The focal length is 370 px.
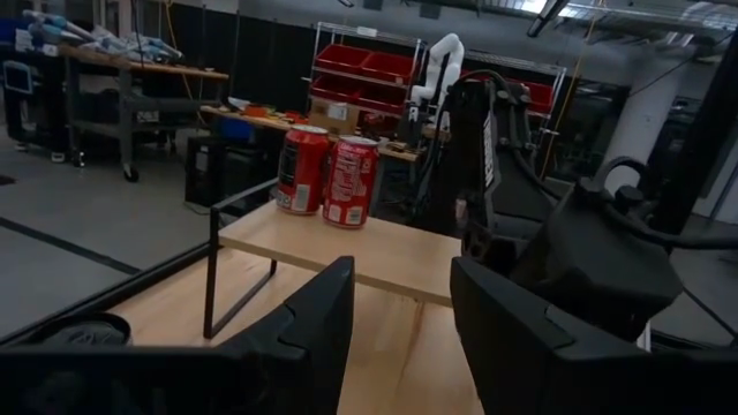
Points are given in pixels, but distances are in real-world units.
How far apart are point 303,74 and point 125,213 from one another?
2627mm

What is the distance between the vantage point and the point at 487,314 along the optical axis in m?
0.081

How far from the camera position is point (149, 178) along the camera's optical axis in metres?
3.384

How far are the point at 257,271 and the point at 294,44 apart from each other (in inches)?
172.61

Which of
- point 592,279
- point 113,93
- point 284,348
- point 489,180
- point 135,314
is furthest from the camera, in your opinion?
point 113,93

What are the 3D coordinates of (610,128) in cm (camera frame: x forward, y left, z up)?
(465.2, -300.2, 103.5)

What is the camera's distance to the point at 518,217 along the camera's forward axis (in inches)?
11.91

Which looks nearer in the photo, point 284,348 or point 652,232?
point 284,348

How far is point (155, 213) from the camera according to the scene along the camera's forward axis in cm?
272.9

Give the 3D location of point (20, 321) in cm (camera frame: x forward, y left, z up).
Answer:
(152.6, 144.8, -45.4)

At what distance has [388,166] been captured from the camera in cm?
308.9

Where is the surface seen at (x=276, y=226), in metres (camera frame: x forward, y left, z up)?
(0.490, 0.125, -0.020)

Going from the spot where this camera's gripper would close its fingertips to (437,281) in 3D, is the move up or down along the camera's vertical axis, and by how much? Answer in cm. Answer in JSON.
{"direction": "down", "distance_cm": 6.3}

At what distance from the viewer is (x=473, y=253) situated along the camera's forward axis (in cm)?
29.5

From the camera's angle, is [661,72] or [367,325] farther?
[661,72]

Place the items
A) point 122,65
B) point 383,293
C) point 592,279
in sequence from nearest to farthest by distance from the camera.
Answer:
1. point 592,279
2. point 383,293
3. point 122,65

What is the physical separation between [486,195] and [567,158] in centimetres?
514.1

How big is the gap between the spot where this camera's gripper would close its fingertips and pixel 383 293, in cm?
57.3

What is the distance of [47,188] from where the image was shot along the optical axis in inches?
109.24

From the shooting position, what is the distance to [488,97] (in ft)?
1.349

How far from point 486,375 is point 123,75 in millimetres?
3779

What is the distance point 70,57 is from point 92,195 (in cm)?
122.0

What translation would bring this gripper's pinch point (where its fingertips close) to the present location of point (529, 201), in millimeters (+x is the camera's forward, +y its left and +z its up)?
(207, -124, 27)

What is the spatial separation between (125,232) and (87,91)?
173.8cm

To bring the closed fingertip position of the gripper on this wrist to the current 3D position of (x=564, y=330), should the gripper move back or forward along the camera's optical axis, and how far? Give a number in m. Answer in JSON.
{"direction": "back", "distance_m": 0.045}

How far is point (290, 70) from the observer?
14.620ft

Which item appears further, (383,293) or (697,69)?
(697,69)
